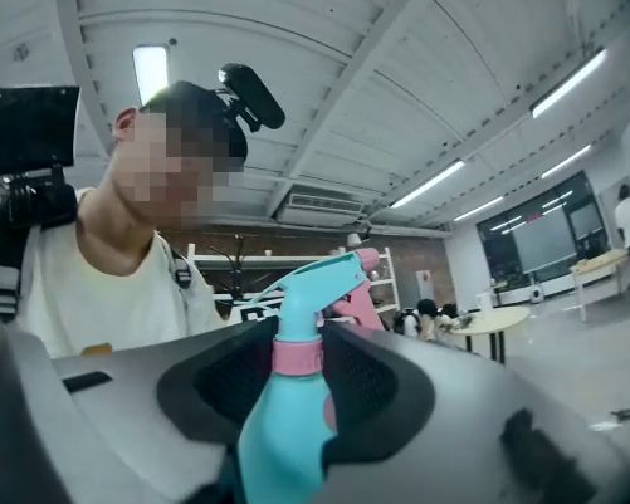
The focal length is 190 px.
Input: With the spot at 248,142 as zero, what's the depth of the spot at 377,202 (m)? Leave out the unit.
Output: 1.95
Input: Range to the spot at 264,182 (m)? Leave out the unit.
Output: 2.67
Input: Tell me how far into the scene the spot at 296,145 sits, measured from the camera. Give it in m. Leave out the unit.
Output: 2.03
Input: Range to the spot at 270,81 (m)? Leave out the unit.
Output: 1.21
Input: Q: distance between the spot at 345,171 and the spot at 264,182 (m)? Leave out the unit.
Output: 1.24
